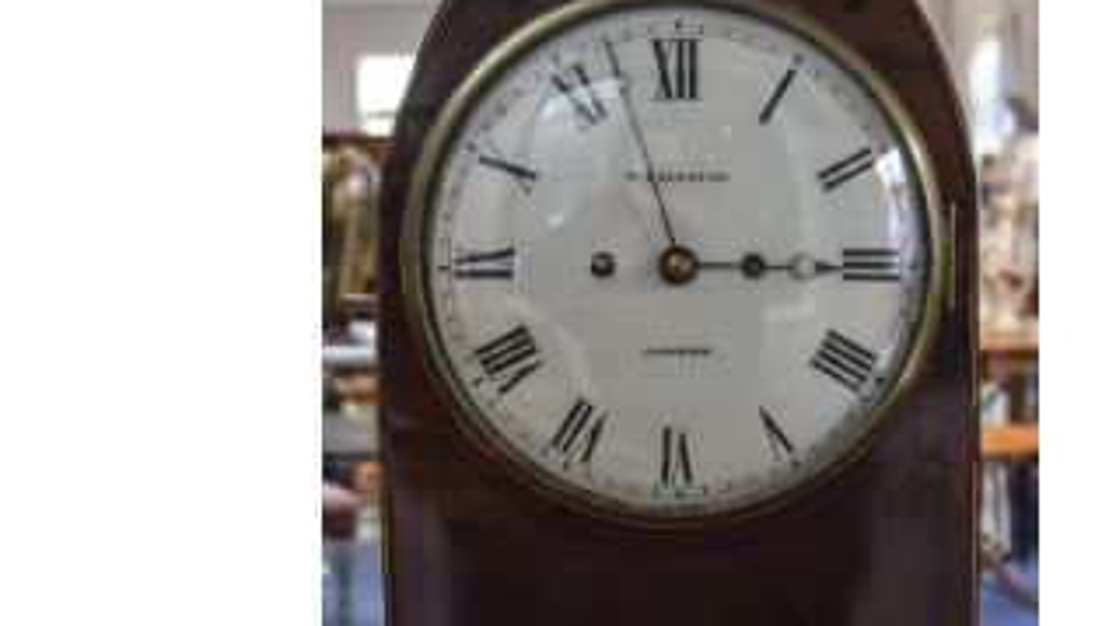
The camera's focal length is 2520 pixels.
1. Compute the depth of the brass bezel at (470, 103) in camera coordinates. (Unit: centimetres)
100.7 cm.
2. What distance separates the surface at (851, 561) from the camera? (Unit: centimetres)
103.0 cm.
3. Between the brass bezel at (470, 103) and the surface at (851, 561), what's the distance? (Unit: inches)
9.5 in.
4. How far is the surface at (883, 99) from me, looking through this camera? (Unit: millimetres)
1018 mm.
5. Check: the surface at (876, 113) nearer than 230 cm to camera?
Yes.
